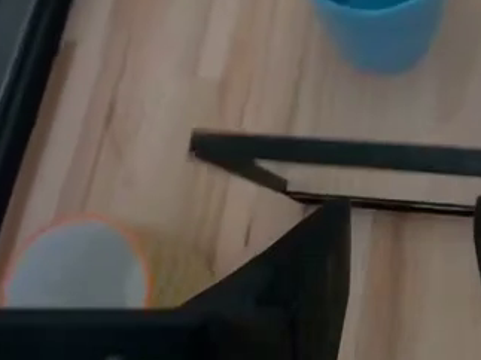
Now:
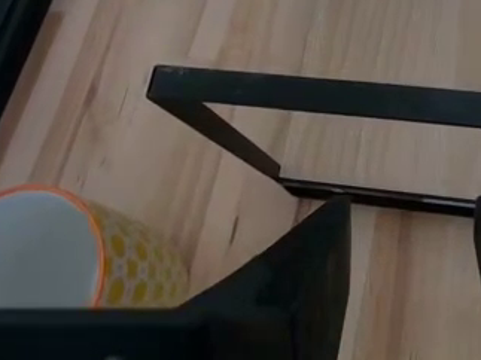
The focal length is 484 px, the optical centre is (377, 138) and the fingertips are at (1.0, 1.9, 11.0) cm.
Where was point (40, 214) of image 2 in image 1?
[89, 239]
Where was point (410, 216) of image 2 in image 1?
[403, 216]
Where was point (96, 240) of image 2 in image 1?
[141, 259]
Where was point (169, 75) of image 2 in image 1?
[207, 139]
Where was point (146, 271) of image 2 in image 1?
[180, 277]
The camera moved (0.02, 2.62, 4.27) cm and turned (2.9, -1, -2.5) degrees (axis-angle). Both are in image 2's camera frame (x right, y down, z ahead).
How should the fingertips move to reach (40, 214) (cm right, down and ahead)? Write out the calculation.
Same point in image 1: (89, 239)
Lens distortion: small
With the camera's turn undone = (89, 239) rotated by (-2.9, 1, 2.5) degrees = (93, 251)
Shift in x = 93 − 40 = 53 px
Pixels from centre = 93 − 377 = -284 px
Depth = (focal length × move right − pixels from centre × move ahead) / shift = (484 × 0.02 − (-284) × 4.27) / 53 = (9.68 − (-1212.68)) / 53 = 1222.36 / 53 = 23.1 cm
Right of the camera ≈ -16.3 cm
Down from the camera ≈ 3.7 cm
Offset = (right, down, depth) − fingertips = (-16.3, 3.7, 23.1) − (1.0, 1.9, 11.0) = (-17.3, 1.8, 12.1) cm
Would the fingertips close on that exact spot? no
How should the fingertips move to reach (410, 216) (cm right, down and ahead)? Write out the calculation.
Same point in image 1: (403, 216)
Lens distortion: small
With the camera's turn undone = (403, 216) rotated by (-2.9, 1, 2.5) degrees = (408, 243)
Shift in y = 243 − 216 = 27 px
Pixels from centre = 243 − 138 = 105 px
Depth = (focal length × move down − pixels from centre × move ahead) / shift = (484 × 2.62 − 105 × 4.27) / 27 = (1268.08 − 448.35) / 27 = 819.73 / 27 = 30.4 cm
Right of the camera = (x − centre x) × depth / focal length = (410 − 377) × 30.4 / 484 = 2.1 cm
Down from the camera = (y − centre y) × depth / focal length = (216 − 138) × 30.4 / 484 = 4.9 cm
Offset = (right, down, depth) − fingertips = (2.1, 4.9, 30.4) − (1.0, 1.9, 11.0) = (1.1, 3.0, 19.4) cm
Would the fingertips close on that exact spot? no
